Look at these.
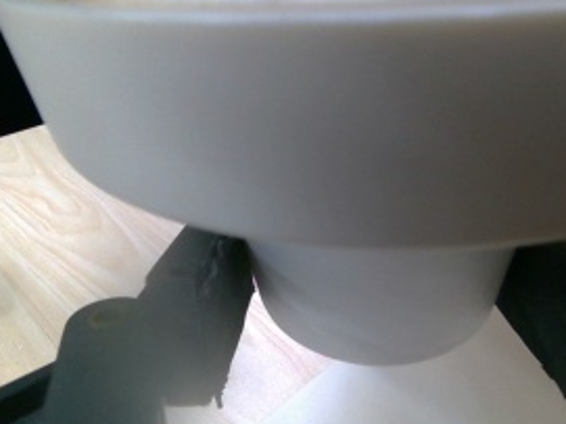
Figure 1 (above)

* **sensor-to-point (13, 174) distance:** 0.433 m
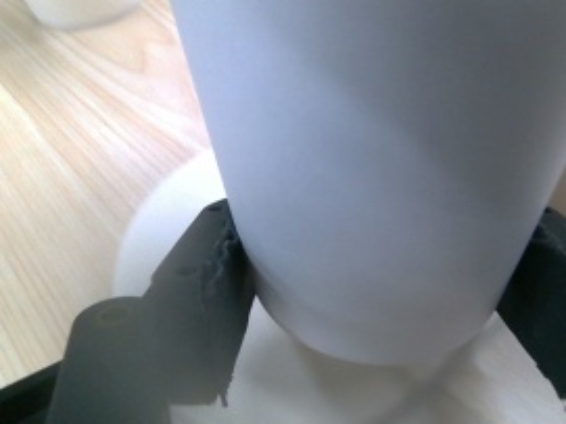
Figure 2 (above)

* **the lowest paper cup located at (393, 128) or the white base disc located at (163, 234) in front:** the lowest paper cup
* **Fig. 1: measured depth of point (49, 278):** 0.307 m
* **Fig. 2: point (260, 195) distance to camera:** 0.062 m
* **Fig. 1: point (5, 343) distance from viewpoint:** 0.263 m
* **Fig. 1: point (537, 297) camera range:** 0.077 m
